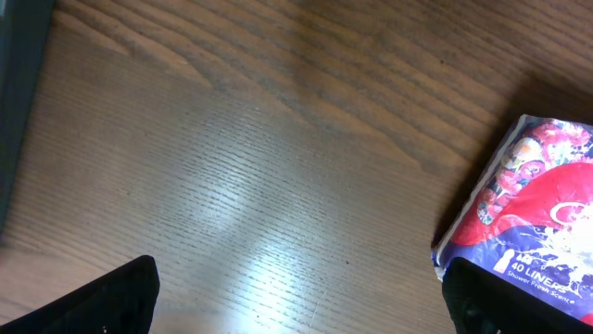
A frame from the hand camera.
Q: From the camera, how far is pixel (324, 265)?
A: 24.3 centimeters
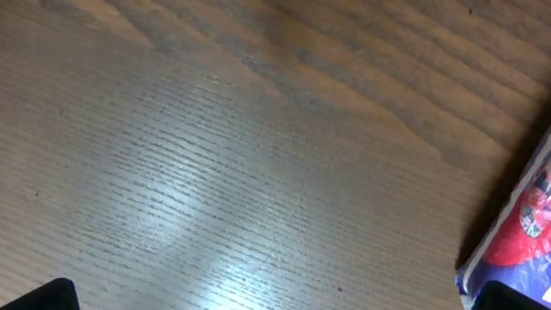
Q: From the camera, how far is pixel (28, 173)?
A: 23.1 centimeters
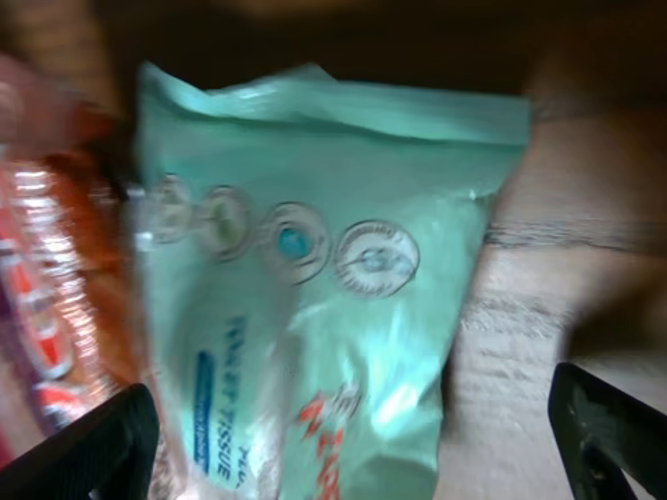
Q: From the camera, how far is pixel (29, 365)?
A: 14.9 centimeters
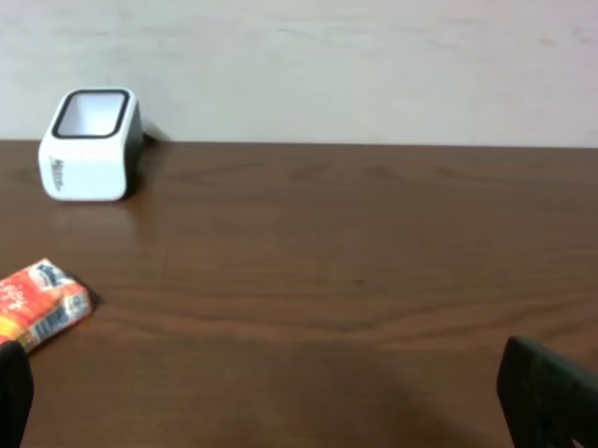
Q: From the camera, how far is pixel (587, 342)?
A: 33.2 centimeters
